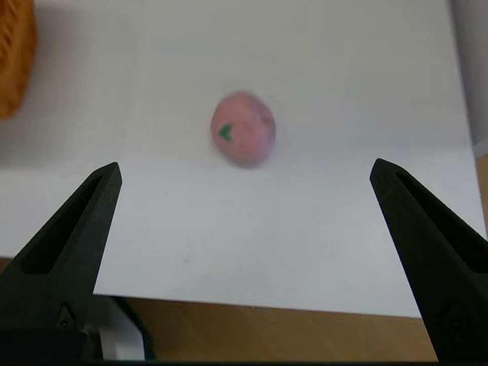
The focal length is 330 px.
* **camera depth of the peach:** 33.3 cm.
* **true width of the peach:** 7.9 cm.
